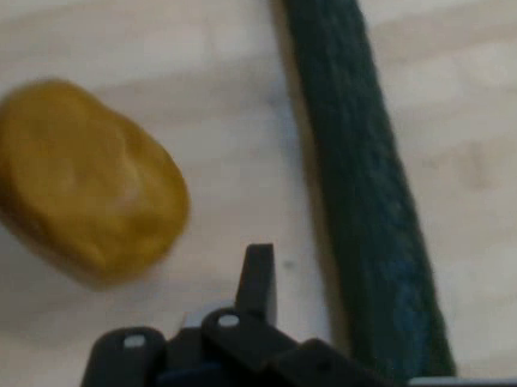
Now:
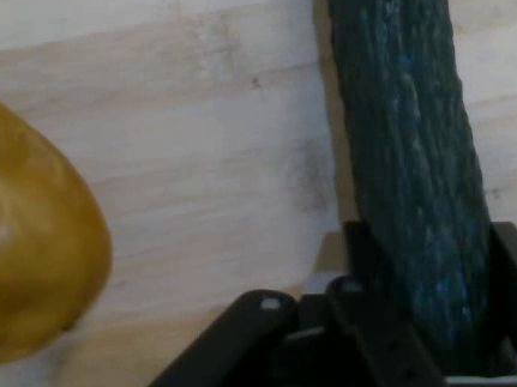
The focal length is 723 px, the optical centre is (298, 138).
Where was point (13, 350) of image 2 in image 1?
[139, 263]
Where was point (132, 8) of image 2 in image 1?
[186, 57]
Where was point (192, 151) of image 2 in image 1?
[232, 147]
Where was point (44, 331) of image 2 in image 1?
[157, 251]
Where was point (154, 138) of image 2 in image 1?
[206, 140]
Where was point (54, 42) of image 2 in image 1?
[136, 81]
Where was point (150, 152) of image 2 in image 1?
[205, 149]
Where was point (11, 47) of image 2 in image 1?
[108, 85]
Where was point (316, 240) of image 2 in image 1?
[317, 200]
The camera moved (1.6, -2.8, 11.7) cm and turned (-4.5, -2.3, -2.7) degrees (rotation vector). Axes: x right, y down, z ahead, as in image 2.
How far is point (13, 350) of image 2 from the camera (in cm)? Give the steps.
Match in image 1: (139, 263)
Lens distortion: small
Without the rotation = (139, 263) rotated by (4.5, 2.3, 2.7) degrees = (166, 198)
Parallax in x = 166 - 13 = 153 px
Pixels from centre = 166 - 298 = -132 px
Depth = (focal length * move right - pixels from centre * move ahead) / parallax = (723 * 1.6 - (-132) * 11.7) / 153 = (1156.8 - (-1544.4)) / 153 = 2701.2 / 153 = 17.7 cm
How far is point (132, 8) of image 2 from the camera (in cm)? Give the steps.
Match in image 1: (186, 57)
Lens distortion: small
Without the rotation = (186, 57) rotated by (4.5, 2.3, 2.7) degrees = (220, -5)
Parallax in x = 220 - 132 = 88 px
Pixels from centre = 220 - 298 = -78 px
Depth = (focal length * move right - pixels from centre * move ahead) / parallax = (723 * 1.6 - (-78) * 11.7) / 88 = (1156.8 - (-912.6)) / 88 = 2069.4 / 88 = 23.5 cm
